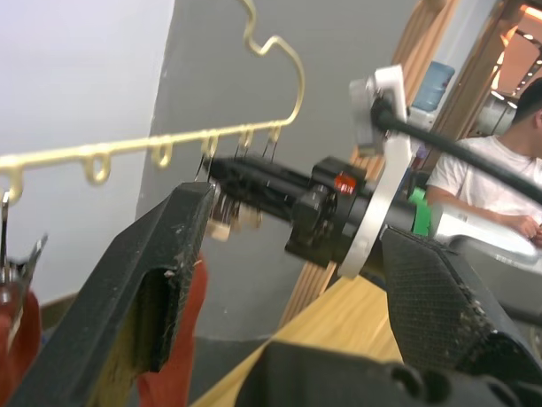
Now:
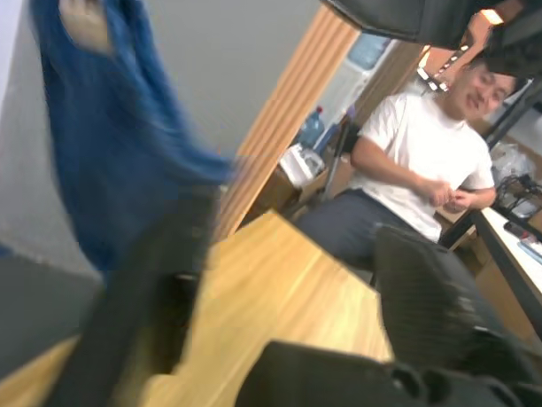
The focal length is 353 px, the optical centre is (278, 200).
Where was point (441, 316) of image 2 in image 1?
on the gripper
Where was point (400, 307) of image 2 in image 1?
on the gripper
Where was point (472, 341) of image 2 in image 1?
on the gripper
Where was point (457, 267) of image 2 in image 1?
on the gripper
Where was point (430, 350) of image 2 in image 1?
on the gripper
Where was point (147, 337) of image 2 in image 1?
on the gripper
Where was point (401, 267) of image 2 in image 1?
on the gripper
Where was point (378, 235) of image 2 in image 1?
on the gripper
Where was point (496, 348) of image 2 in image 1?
on the gripper
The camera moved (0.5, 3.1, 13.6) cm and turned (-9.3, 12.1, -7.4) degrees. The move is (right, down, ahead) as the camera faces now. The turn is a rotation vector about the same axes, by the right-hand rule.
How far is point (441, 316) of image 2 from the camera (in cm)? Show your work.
In image 1: it moves with the camera, so can't triangulate
Depth ≈ 7.2 cm
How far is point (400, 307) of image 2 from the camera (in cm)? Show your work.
In image 1: it moves with the camera, so can't triangulate
Depth ≈ 8.4 cm
